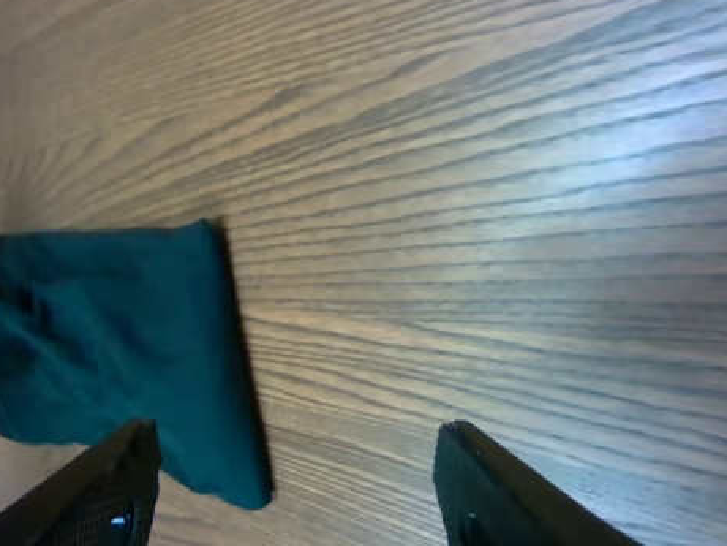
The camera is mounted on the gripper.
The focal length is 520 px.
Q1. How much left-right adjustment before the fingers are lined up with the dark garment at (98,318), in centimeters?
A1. 13.2 cm left

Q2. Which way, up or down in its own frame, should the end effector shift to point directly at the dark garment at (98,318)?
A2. down

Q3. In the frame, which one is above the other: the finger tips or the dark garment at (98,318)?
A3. the dark garment at (98,318)

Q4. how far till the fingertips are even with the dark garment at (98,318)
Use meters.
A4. 0.220 m

